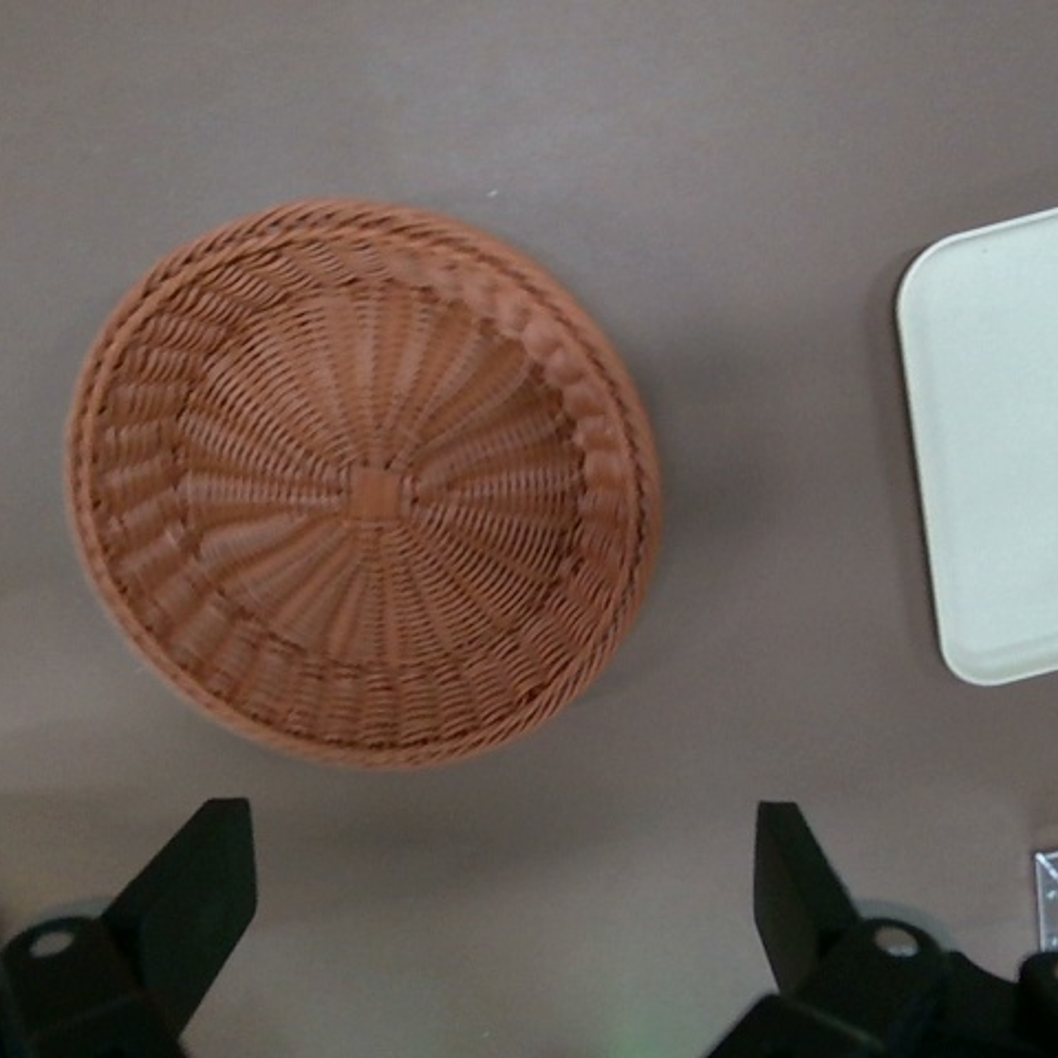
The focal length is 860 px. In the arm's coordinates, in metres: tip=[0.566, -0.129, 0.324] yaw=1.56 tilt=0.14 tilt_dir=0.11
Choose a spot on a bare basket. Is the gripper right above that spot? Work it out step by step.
Bare basket: at (369, 486)
Going straight down, the gripper lands at: (537, 464)
Error right in the picture ≈ -0.092 m
Error up in the picture ≈ -0.011 m
Picture right, in the arm's axes = (cos(yaw), sin(yaw)) = (cos(1.56), sin(1.56)) = (0.011, 1.000)
Picture up, in the arm's axes = (-sin(yaw), cos(yaw)) = (-1.000, 0.011)
Move = error right × picture right + error up × picture up = -0.092 × (0.011, 1.000) + (-0.011) × (-1.000, 0.011) = (0.010, -0.092) m
Target = tip + move = (0.566, -0.129) + (0.010, -0.092) = (0.576, -0.221) m
Length of the move = √(0.010² + (-0.092)²) = 0.093 m
Lined up (within 0.02 m)? 0.093 ≥ 0.02, so no
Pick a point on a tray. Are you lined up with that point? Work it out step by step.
Tray: at (1041, 419)
Going straight down, the gripper lands at: (537, 464)
Error right in the picture ≈ 0.280 m
Error up in the picture ≈ 0.017 m
Picture right, in the arm's axes = (cos(yaw), sin(yaw)) = (cos(1.56), sin(1.56)) = (0.011, 1.000)
Picture up, in the arm's axes = (-sin(yaw), cos(yaw)) = (-1.000, 0.011)
Move = error right × picture right + error up × picture up = 0.280 × (0.011, 1.000) + 0.017 × (-1.000, 0.011) = (-0.014, 0.280) m
Target = tip + move = (0.566, -0.129) + (-0.014, 0.280) = (0.552, 0.151) m
Length of the move = √((-0.014)² + 0.280²) = 0.280 m
Lined up (within 0.02 m)? 0.280 ≥ 0.02, so no
